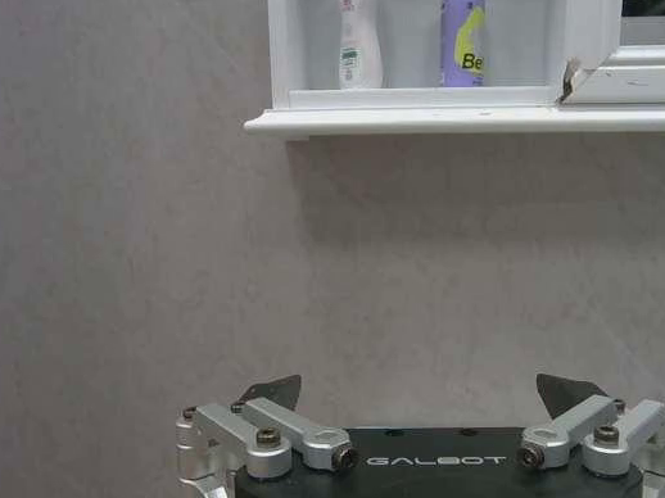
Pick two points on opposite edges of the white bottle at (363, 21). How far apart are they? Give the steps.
Real size ≈ 3.5 cm
Endpoints: (342, 21), (376, 21)
Apparent size = 376 - 342 = 34 px
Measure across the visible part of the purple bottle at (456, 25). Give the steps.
Real size ≈ 4.1 cm
Endpoints: (442, 25), (483, 25)
Apparent size = 483 - 442 = 41 px
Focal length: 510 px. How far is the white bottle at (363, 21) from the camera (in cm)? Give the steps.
Depth = focal length × real size / apparent size = 510 × 3.5 / 34 = 52.5 cm
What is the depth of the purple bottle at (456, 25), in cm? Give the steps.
Depth = focal length × real size / apparent size = 510 × 4.1 / 41 = 51.0 cm
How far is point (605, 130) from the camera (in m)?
0.469
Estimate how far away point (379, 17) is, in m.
0.569
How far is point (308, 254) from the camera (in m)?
0.633
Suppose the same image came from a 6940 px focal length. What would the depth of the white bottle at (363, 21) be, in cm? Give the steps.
Depth = focal length × real size / apparent size = 6940 × 3.5 / 34 = 714.4 cm
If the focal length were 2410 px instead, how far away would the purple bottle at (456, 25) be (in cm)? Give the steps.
Depth = focal length × real size / apparent size = 2410 × 4.1 / 41 = 241.0 cm
